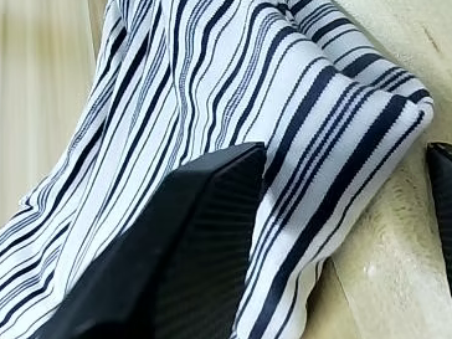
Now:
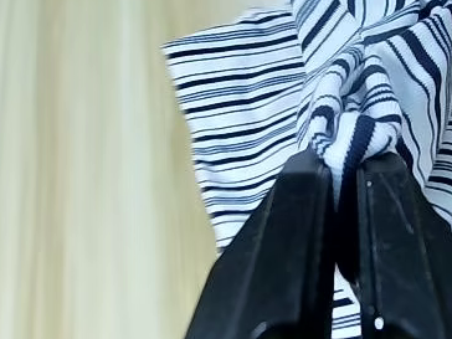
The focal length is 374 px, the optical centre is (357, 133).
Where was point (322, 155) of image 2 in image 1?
moved
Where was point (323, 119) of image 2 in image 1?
moved
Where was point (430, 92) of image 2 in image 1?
moved
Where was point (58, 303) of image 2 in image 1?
out of view
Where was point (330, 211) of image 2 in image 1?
on the gripper
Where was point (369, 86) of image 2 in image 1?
moved
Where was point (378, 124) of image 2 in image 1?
moved
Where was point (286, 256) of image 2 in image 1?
on the gripper
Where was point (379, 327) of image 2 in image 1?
on the gripper
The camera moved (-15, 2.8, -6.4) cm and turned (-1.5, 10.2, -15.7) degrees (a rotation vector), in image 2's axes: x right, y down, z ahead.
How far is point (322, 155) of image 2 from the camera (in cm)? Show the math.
Match in image 1: it moved, so can't triangulate
Estimated depth ≈ 8.3 cm
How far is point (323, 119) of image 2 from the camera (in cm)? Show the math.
Match in image 1: it moved, so can't triangulate
Estimated depth ≈ 9.4 cm
